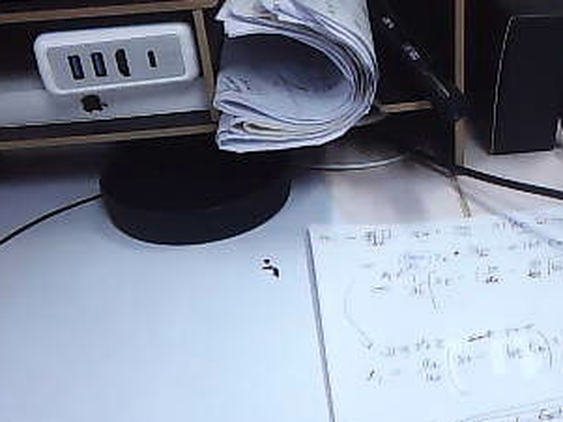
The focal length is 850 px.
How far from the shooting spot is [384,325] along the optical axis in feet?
1.162

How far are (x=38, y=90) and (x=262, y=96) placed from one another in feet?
0.405

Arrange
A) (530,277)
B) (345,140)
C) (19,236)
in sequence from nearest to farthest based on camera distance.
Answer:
1. (530,277)
2. (19,236)
3. (345,140)

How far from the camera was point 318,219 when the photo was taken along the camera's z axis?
0.435 metres

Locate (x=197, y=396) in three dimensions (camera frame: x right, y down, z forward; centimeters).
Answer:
(-3.2, 7.2, 33.1)

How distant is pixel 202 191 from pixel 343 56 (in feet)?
0.321

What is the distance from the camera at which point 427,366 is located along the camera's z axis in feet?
1.084

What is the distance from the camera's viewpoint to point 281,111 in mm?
415

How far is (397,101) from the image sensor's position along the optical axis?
44.0 centimetres

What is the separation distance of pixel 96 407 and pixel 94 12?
0.628 ft

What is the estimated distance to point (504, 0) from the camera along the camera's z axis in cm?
44.7

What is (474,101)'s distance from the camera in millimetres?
489

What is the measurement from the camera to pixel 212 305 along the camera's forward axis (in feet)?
1.255

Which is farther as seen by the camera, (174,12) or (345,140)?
(345,140)

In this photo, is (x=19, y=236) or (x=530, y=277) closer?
(x=530, y=277)

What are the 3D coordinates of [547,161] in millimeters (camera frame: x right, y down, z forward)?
(147, -28, 463)

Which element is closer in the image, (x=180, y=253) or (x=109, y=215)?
(x=180, y=253)

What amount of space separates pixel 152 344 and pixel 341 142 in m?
0.194

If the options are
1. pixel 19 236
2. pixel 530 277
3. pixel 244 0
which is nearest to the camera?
pixel 530 277

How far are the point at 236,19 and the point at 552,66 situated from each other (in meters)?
0.172

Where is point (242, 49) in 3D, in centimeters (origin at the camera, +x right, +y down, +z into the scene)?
(-2.0, -8.5, 45.0)

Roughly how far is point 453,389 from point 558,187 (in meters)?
0.165

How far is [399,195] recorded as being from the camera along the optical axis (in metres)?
0.449
